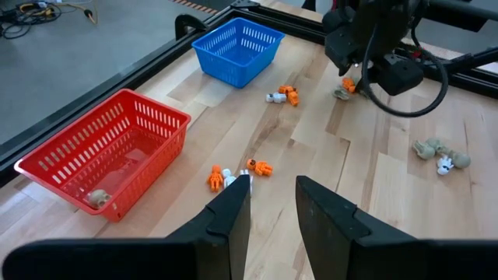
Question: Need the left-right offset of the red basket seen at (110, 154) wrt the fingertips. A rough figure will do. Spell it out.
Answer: twenty centimetres to the left

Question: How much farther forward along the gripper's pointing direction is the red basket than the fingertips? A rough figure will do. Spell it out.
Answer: twenty-one centimetres

